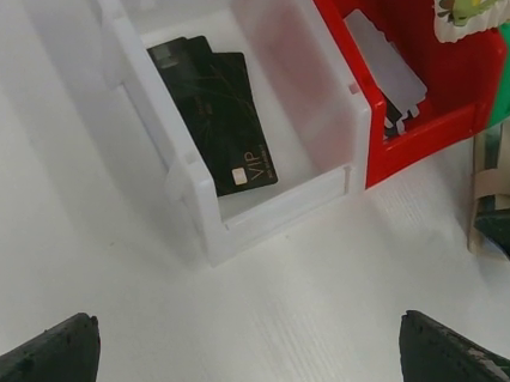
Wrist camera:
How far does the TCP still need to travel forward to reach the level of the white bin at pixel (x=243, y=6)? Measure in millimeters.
288 mm ahead.
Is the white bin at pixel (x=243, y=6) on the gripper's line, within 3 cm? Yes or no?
no
